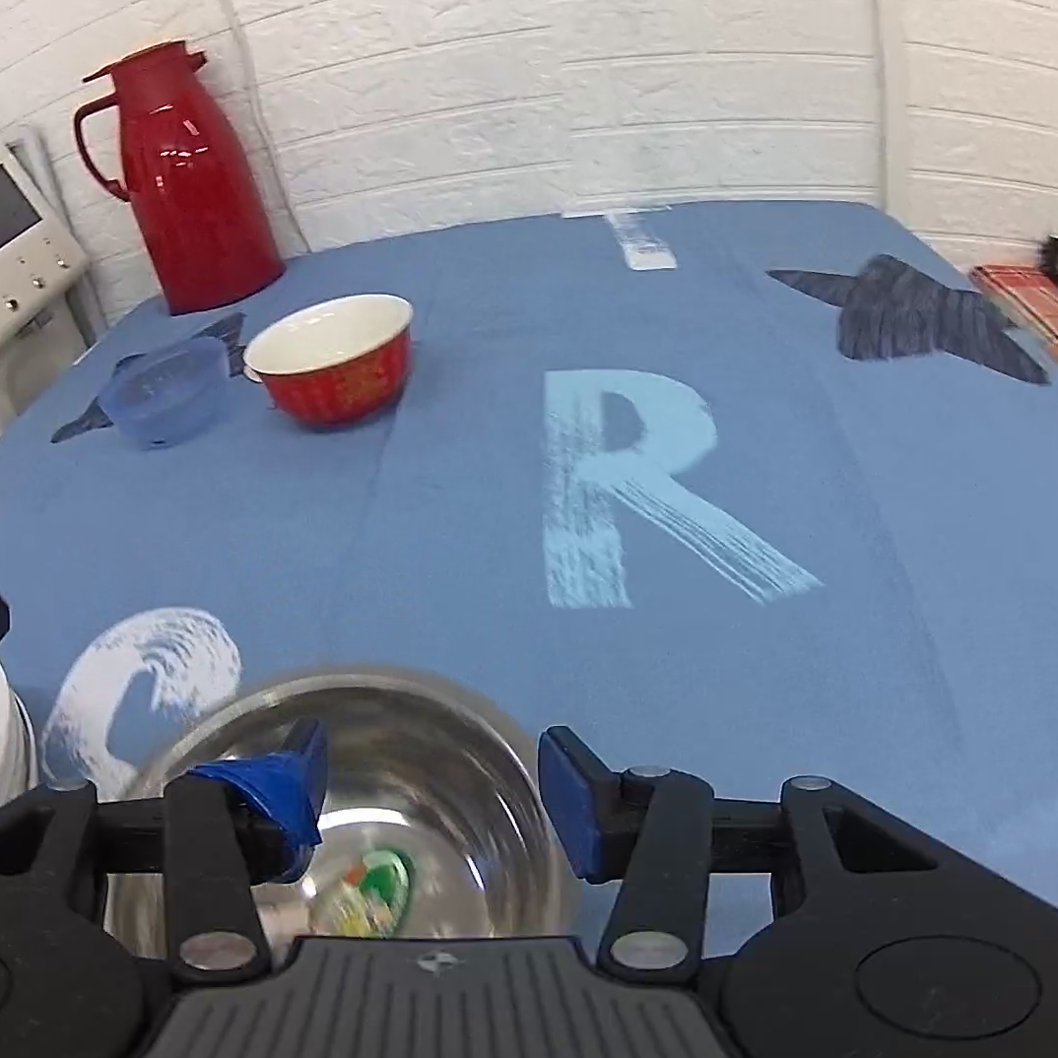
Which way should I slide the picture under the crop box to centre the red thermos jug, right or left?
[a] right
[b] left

a

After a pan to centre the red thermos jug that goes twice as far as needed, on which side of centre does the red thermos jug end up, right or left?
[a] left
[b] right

b

